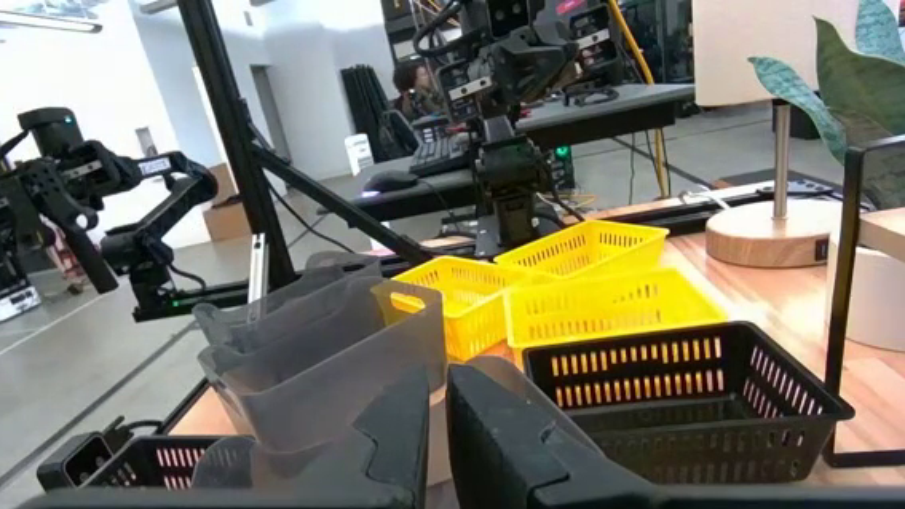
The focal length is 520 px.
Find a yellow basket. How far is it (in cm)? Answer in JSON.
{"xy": [572, 252], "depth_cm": 62.6}
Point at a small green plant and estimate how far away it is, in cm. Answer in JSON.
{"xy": [859, 109], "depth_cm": 33.3}
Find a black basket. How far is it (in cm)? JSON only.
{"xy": [695, 401], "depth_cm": 36.1}
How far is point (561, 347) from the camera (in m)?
0.370
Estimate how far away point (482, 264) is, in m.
0.578
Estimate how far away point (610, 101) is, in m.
1.015
